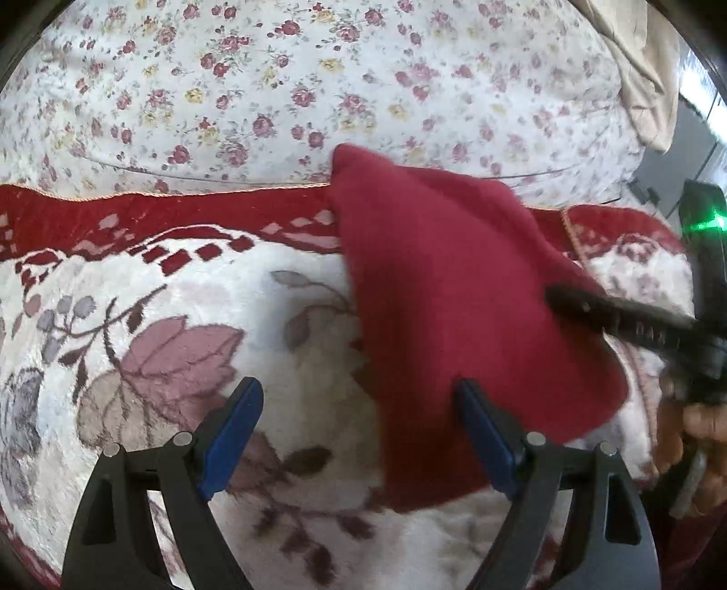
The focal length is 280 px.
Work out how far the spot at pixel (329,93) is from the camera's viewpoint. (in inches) 10.4
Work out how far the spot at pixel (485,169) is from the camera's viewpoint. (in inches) 13.7
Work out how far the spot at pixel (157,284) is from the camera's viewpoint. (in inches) 7.2
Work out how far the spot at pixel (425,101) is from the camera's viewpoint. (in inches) 11.4
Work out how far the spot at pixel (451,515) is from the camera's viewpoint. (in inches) 4.9
